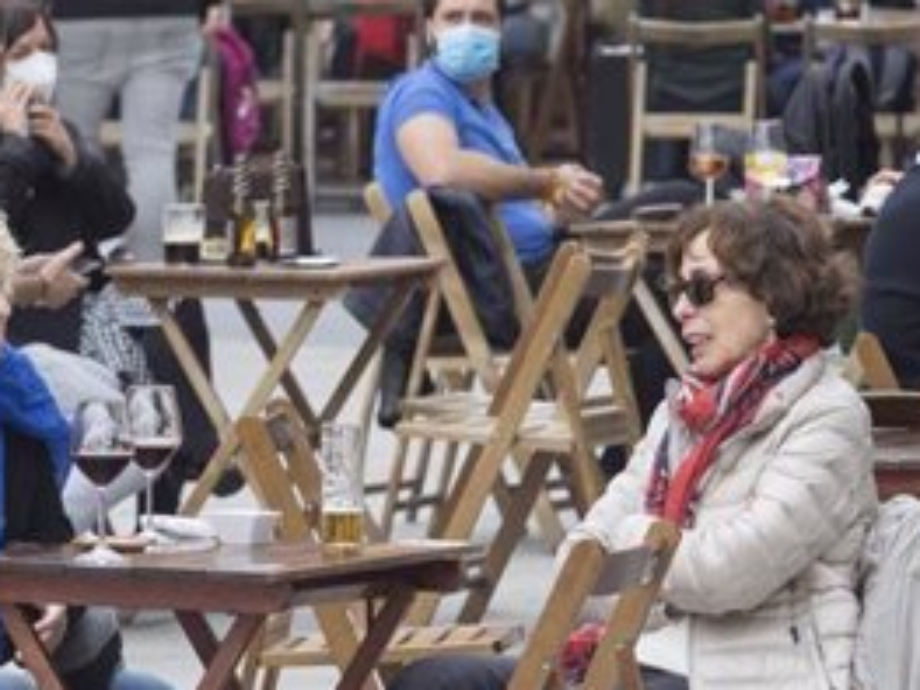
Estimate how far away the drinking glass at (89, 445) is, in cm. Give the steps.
Opposite edges: (88, 401), (107, 532)
Real size: about 18.7 cm
Size in pixels = sqrt((107 - 88)^2 + (532 - 401)^2) = 132 px
Focal length: about 9970 px
Distance from the camera = focal length * real size / size in pixels = 9970 * 18.7 / 132 = 1412.4 cm
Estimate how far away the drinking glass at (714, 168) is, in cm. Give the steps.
Opposite edges: (714, 122), (714, 202)
Real size: about 18.5 cm
Size in pixels = 202 - 122 = 80 px
Distance from the camera = focal length * real size / size in pixels = 9970 * 18.5 / 80 = 2305.6 cm
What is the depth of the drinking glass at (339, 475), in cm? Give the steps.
Opposite edges: (335, 421), (345, 548)
Real size: about 17.8 cm
Size in pixels = sqrt((345 - 335)^2 + (548 - 421)^2) = 127 px
Distance from the camera = focal length * real size / size in pixels = 9970 * 17.8 / 127 = 1397.4 cm
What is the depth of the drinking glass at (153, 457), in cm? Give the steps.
Opposite edges: (150, 382), (163, 513)
Real size: about 18.8 cm
Size in pixels = sqrt((163 - 150)^2 + (513 - 382)^2) = 132 px
Distance from the camera = focal length * real size / size in pixels = 9970 * 18.8 / 132 = 1420.0 cm
